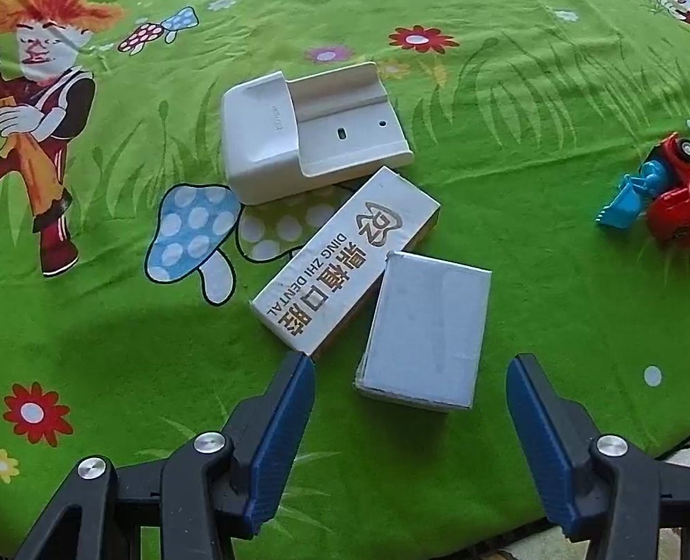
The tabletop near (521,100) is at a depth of 209 mm.
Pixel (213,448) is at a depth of 80 mm.
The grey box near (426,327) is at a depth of 125 mm.
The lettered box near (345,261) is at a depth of 159 mm.
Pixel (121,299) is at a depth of 176 mm.
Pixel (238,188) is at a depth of 175 mm.
